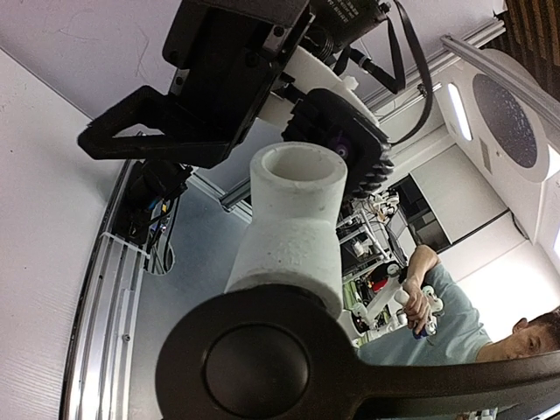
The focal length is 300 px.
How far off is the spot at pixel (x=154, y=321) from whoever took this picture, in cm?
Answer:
45.7 centimetres, roughly.
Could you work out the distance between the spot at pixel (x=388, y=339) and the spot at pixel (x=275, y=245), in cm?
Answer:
The distance is about 104.5 centimetres.
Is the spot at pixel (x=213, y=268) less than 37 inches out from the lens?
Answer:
yes
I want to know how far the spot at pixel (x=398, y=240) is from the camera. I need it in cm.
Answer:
Approximately 256.9 centimetres.
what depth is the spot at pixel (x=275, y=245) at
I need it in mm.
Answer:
It's 77 millimetres away.
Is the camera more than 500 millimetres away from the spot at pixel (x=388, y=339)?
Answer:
yes
